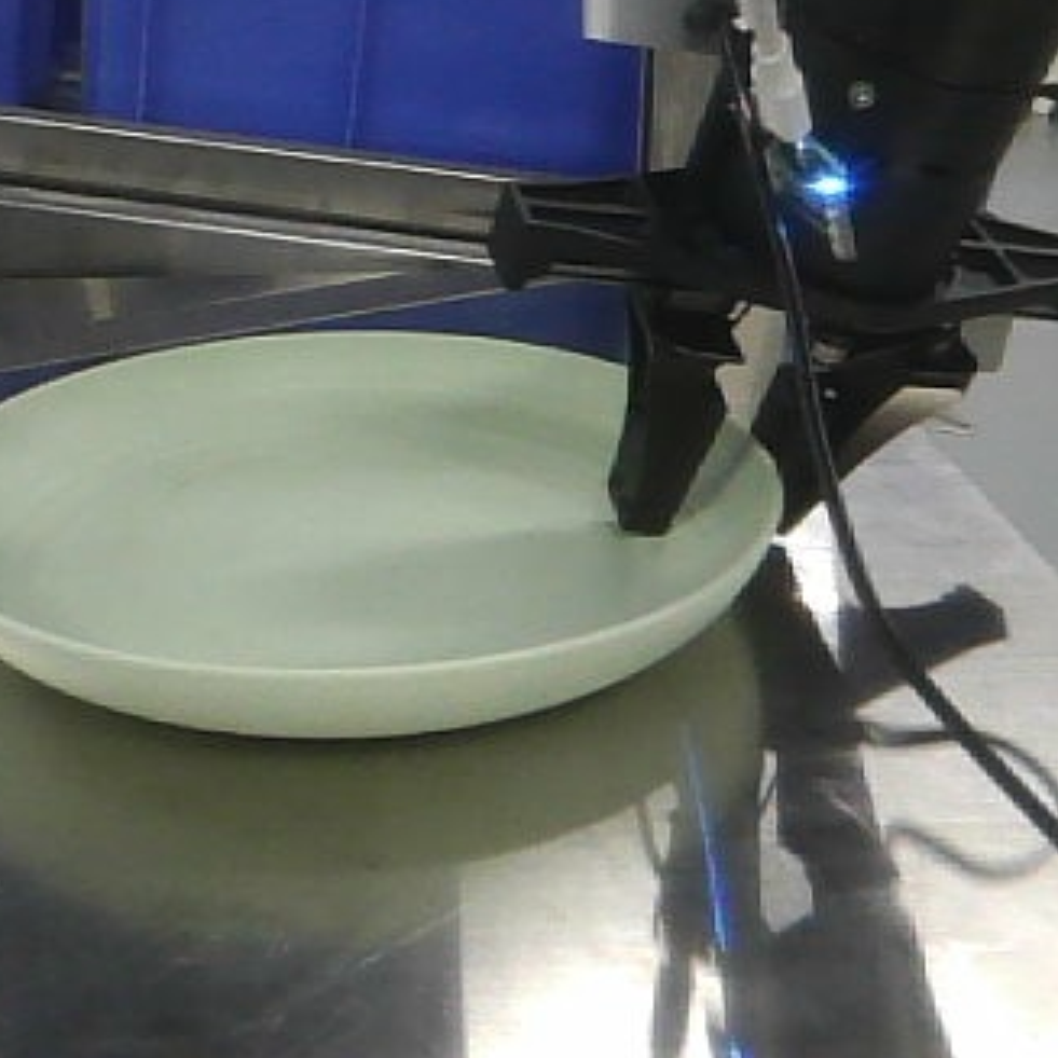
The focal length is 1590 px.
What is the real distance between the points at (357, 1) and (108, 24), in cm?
11.9
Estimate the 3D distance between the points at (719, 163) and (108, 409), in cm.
20.1
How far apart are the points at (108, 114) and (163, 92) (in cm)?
2.9
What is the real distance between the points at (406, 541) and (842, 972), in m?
0.17
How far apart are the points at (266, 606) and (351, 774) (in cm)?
6.5
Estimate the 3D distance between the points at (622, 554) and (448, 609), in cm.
5.8
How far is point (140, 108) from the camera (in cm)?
76.1
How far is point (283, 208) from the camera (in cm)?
74.9
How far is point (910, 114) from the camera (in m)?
0.34
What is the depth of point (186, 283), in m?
0.72
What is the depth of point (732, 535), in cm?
41.2
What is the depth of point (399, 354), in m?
0.52
